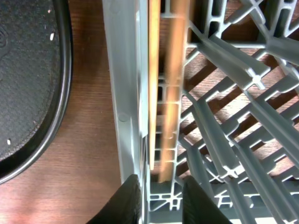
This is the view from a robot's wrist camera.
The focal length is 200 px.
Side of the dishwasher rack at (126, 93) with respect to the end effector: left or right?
To center on the dishwasher rack at (126, 93), the arm must translate left.
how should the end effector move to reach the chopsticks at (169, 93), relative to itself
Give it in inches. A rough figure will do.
The gripper-frame move from the fingertips to the chopsticks at (169, 93) is 0 inches right, 1 inch up and 4 inches forward.
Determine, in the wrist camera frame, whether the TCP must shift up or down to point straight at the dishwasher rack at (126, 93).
In the wrist camera image, pointing straight at the dishwasher rack at (126, 93) requires the gripper to move up.
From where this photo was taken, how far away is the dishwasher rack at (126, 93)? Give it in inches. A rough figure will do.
The depth of the dishwasher rack at (126, 93) is 3 inches.
